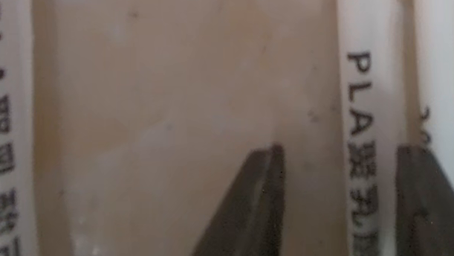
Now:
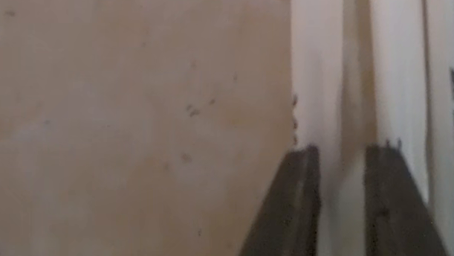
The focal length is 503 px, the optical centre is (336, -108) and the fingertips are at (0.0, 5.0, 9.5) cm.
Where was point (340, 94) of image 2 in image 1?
out of view
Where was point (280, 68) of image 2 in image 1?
[401, 75]
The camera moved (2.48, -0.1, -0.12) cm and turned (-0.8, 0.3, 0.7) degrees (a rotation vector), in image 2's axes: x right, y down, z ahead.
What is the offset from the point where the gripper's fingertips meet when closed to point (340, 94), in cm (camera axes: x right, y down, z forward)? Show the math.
Match in image 1: out of view, so can't triangulate
Depth by eye ≈ 10.4 cm
Right of the camera ≈ 0.1 cm
Down from the camera ≈ 3.9 cm
From the fingertips = (right, down, depth) − fingertips = (0.1, 3.9, 10.4) − (0.0, 5.0, 9.5) = (0.1, -1.1, 0.9) cm
Between the fingers? maybe
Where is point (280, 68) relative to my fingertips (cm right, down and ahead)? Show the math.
Match in image 1: (401, 75)
Lens distortion: small
With the camera's turn undone = (401, 75) rotated by (0.8, -0.3, -0.7) degrees = (400, 66)
Disparity in x = 400 − 280 = 120 px
Pixels from centre = 400 − 336 = 64 px
Depth = (focal length × move right − pixels from centre × move ahead) ÷ disparity = (503 × 2.48 − 64 × (-0.12)) ÷ 120 = (1247.44 − (-7.68)) ÷ 120 = 1255.12 ÷ 120 = 10.5 cm
Right of the camera ≈ -1.2 cm
Down from the camera ≈ 3.4 cm
From the fingertips = (right, down, depth) − fingertips = (-1.2, 3.4, 10.5) − (0.0, 5.0, 9.5) = (-1.2, -1.6, 1.0) cm
Between the fingers? no
